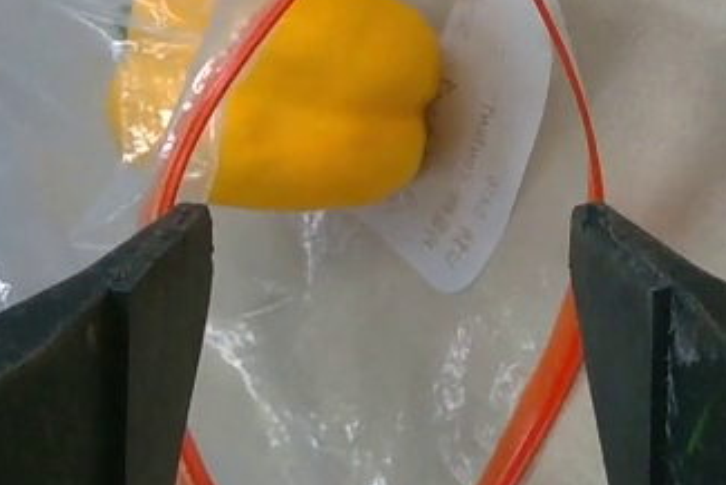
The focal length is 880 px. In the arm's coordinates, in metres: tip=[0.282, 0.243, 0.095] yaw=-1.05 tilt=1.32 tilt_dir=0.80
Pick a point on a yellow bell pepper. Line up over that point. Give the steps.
Yellow bell pepper: at (325, 115)
Going straight down, the gripper lands at: (653, 268)
Offset right in the image: about -0.056 m
Offset up in the image: about 0.039 m
Image right, in the arm's axes = (cos(yaw), sin(yaw)) = (cos(-1.05), sin(-1.05)) = (0.498, -0.867)
Image up, in the arm's axes = (-sin(yaw), cos(yaw)) = (0.867, 0.498)
Move = offset right * image right + offset up * image up = -0.056 * (0.498, -0.867) + 0.039 * (0.867, 0.498) = (0.006, 0.068) m
New position = tip + move = (0.282, 0.243) + (0.006, 0.068) = (0.288, 0.311) m
Distance to move = sqrt(0.006^2 + 0.068^2) = 0.068 m
Lined up to begin with (within 0.02 m)? 0.068 >= 0.02, so no
